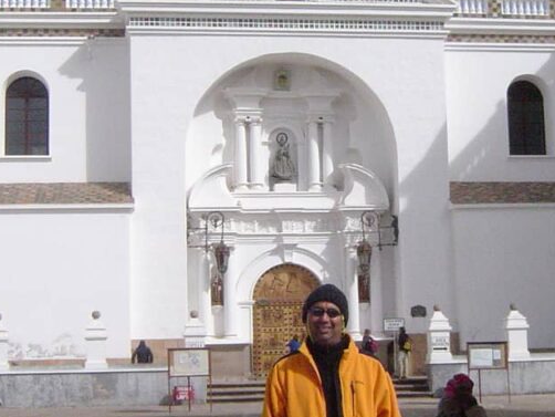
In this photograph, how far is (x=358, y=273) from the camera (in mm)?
25458

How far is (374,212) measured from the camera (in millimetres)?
25598

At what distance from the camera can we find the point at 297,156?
26.6 metres

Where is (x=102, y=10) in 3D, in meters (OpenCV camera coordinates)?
(-4.01, -4.53, 25.74)

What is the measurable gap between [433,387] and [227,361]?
16.8 ft

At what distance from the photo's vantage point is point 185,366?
19.5 m

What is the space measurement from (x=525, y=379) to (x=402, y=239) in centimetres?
497

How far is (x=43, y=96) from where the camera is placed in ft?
85.1

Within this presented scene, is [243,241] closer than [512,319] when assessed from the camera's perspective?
No

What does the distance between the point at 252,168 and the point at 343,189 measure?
7.11ft

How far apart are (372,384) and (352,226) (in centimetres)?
2143

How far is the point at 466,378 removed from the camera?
12.6 meters

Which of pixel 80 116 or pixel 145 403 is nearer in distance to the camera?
pixel 145 403

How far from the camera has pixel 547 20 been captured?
26.7 metres

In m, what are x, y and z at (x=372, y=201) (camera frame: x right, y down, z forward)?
(2.17, -0.15, 25.72)

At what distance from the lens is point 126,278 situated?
78.8 ft

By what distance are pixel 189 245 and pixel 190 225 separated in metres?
0.45

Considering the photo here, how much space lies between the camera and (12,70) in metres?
25.6

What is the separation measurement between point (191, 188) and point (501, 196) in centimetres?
705

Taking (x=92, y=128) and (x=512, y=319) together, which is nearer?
(x=512, y=319)

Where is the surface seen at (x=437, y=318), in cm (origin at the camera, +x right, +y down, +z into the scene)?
(306, 210, 2144)
